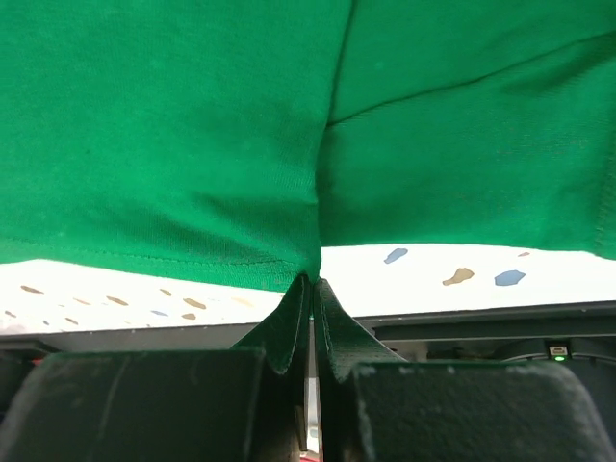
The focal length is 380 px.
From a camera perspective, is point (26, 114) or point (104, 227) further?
point (104, 227)

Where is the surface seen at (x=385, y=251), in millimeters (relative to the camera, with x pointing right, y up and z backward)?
(32, -7, -172)

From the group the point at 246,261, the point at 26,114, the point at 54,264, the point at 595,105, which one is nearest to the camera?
the point at 595,105

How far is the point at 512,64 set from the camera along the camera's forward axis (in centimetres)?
8.7

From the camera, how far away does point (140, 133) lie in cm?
11.4

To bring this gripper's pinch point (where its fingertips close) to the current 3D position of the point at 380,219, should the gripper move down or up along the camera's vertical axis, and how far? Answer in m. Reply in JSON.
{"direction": "up", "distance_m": 0.024}

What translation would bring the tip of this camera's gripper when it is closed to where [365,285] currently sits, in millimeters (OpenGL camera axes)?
(28, -8, -54)

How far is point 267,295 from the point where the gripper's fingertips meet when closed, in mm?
91

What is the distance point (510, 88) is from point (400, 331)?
17.2cm

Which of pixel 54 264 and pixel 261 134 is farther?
pixel 54 264

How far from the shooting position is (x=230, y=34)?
0.086 metres

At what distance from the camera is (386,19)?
0.268ft

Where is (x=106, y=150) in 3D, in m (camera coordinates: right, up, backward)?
(-0.068, 0.028, -0.121)

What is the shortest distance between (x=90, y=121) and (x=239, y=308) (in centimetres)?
17.1

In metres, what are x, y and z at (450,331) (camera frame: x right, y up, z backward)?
(0.079, -0.055, -0.220)

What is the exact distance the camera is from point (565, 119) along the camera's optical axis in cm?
9.5

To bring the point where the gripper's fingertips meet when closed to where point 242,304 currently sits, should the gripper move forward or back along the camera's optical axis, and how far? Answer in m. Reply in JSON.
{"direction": "forward", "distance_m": 0.106}

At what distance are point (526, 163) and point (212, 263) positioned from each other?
0.373 feet

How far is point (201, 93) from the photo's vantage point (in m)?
0.100

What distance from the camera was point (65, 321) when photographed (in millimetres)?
371

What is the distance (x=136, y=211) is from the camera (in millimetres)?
142

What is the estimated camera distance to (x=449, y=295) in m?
0.197

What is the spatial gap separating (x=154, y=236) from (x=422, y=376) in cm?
13.5

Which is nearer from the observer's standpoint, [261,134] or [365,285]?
[261,134]

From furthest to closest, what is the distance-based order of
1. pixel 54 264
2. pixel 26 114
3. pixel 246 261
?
pixel 54 264
pixel 246 261
pixel 26 114

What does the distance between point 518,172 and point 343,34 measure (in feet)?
0.211

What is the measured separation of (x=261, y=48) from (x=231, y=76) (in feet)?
0.037
